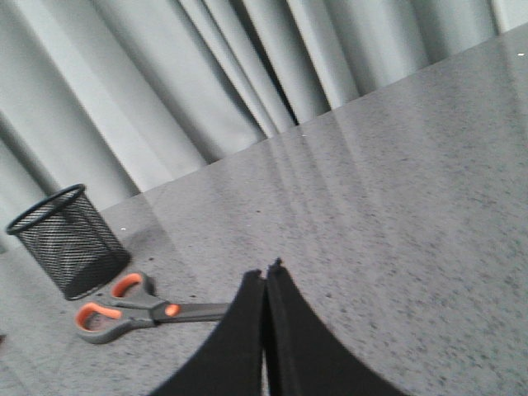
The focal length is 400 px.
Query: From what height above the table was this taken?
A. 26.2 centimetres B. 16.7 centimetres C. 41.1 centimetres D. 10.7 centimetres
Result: B.
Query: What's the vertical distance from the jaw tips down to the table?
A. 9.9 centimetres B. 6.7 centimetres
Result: A.
